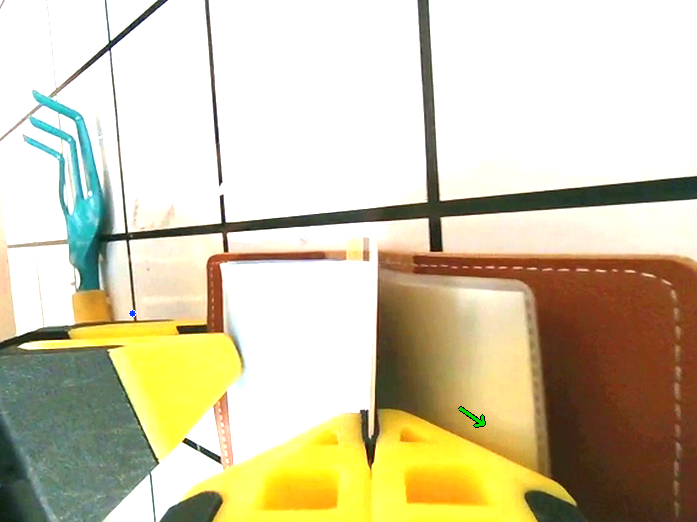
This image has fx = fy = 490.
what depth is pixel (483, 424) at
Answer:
About 9.3 cm from the camera.
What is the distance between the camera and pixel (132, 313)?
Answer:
It's roughly 26.7 cm from the lens.
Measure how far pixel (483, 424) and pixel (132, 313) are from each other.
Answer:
Approximately 22.6 cm.
